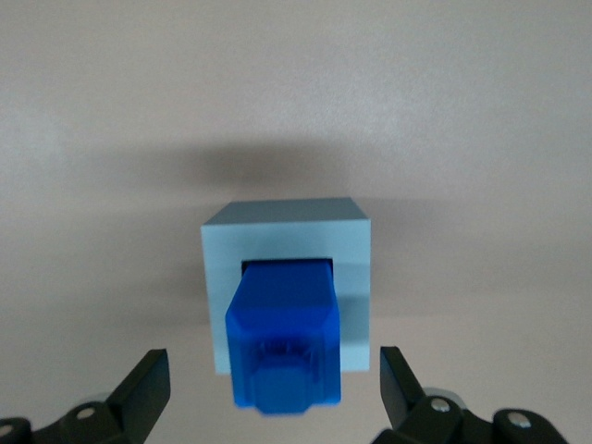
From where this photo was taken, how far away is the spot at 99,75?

approximately 24.6cm

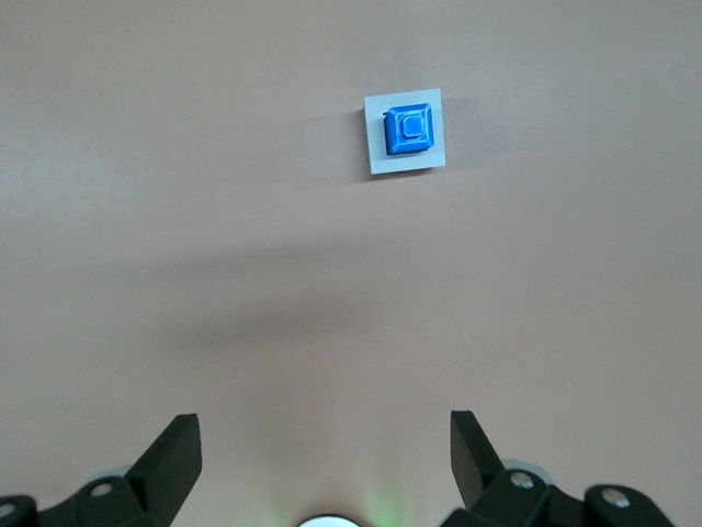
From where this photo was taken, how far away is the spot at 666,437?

approximately 66.1cm

